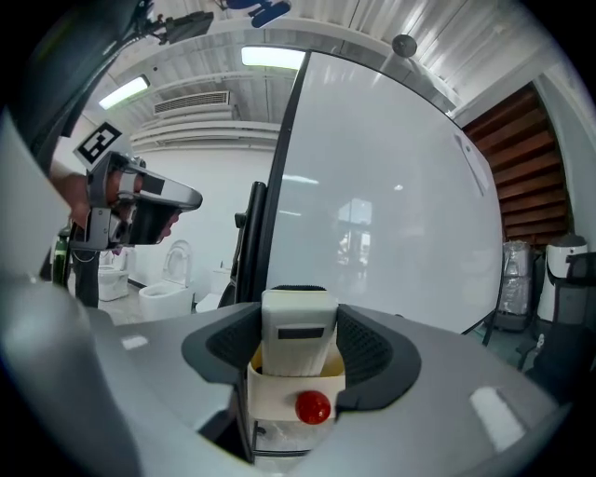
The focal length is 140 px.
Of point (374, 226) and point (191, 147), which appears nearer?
point (374, 226)

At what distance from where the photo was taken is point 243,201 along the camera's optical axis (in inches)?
76.36

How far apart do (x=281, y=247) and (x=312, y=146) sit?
0.589 feet

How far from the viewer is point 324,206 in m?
0.21

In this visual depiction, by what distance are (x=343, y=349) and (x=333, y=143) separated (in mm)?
289

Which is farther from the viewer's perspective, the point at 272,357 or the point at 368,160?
the point at 368,160

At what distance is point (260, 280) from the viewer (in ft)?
0.61

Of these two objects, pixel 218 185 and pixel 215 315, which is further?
pixel 218 185

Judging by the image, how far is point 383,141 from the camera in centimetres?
24.4

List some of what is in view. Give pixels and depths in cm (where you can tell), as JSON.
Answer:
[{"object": "cream holder", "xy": [275, 391]}, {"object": "eraser", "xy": [298, 322], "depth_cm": 8.2}, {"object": "red ball", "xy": [312, 407]}]

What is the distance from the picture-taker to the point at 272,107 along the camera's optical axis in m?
1.55

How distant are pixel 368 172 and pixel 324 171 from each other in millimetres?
87

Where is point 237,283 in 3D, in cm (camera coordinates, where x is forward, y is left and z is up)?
(18.0, 8.5, -6.5)

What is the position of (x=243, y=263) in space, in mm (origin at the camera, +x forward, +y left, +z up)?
(181, 76, -36)

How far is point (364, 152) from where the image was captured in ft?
0.77

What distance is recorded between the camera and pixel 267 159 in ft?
6.72

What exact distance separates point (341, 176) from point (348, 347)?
23.1cm

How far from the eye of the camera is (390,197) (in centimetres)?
23.3
